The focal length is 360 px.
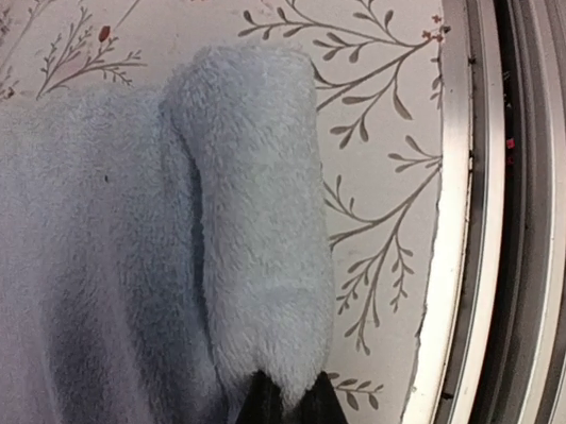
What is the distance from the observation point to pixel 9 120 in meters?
0.124

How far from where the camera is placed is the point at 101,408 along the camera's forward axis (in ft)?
0.340

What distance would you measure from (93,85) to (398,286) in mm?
136

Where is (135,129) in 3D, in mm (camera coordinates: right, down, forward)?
(-52, -29, 118)

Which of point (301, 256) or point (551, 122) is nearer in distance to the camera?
point (301, 256)

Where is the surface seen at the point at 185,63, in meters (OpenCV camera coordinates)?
(-0.037, -0.055, 0.125)

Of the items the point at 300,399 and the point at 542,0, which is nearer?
the point at 300,399

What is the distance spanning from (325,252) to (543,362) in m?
0.098

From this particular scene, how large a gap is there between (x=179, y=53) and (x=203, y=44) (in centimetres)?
1.0

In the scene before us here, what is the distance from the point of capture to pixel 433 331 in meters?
0.119

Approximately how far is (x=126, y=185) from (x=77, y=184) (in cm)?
2.1

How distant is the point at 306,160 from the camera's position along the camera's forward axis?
0.099 metres

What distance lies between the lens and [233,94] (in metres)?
0.093

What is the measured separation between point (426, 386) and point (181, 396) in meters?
0.085

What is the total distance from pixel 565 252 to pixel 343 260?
0.295ft

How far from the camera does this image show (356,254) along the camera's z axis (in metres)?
0.113

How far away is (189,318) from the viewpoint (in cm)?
10.4

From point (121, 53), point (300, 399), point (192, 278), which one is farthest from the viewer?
point (121, 53)

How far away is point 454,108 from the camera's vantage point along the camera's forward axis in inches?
5.38

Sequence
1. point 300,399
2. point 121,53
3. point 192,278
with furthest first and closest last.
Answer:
point 121,53 → point 192,278 → point 300,399

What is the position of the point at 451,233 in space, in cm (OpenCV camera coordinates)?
(6.4, 0.8, 12.8)

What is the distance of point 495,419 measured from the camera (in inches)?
4.47

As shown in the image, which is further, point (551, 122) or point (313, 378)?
point (551, 122)
